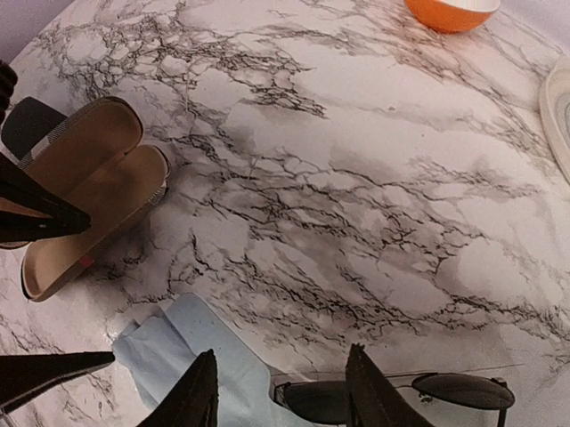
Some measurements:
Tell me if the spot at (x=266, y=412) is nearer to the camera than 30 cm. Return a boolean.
true
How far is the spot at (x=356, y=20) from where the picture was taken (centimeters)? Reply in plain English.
From the lens, the spot at (x=356, y=20) is about 27.6 cm away.
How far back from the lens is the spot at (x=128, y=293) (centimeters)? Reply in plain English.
The distance between the lens and the spot at (x=128, y=293) is 19.8 cm.
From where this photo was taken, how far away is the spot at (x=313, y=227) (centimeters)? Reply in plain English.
Looking through the camera, the spot at (x=313, y=227) is about 20.2 cm away.
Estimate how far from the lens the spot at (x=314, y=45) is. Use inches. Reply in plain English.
Looking through the camera, the spot at (x=314, y=45) is about 10.4 in away.
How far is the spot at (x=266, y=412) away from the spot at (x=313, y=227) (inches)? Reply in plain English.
distance from the spot at (x=266, y=412) to the spot at (x=313, y=227) is roughly 4.9 in
